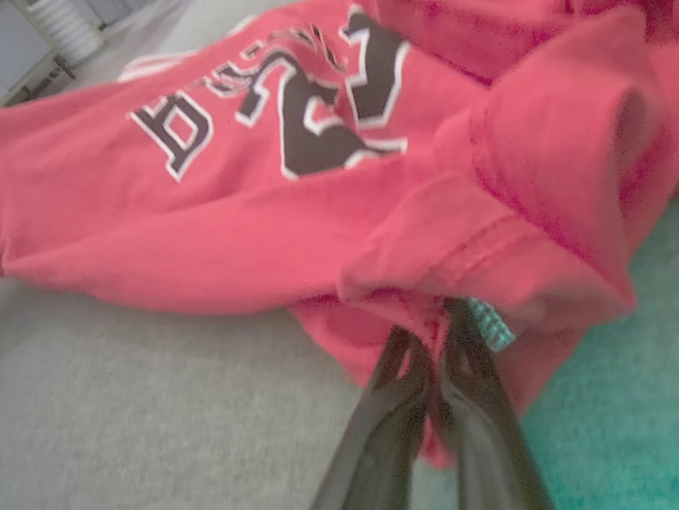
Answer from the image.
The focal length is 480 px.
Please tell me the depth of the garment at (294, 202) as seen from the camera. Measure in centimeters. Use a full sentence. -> In camera coordinates, the garment at (294, 202) has a depth of 14.0 centimeters.
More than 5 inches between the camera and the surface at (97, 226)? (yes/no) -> yes
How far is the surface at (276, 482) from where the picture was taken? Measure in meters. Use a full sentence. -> The surface at (276, 482) lies at roughly 0.113 meters from the camera.
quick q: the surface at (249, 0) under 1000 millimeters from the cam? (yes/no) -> yes
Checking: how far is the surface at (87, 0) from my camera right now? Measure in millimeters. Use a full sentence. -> The surface at (87, 0) lies at roughly 3753 millimeters from the camera.
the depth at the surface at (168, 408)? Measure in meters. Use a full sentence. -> Seen from the camera, the surface at (168, 408) lies at a depth of 0.147 meters.
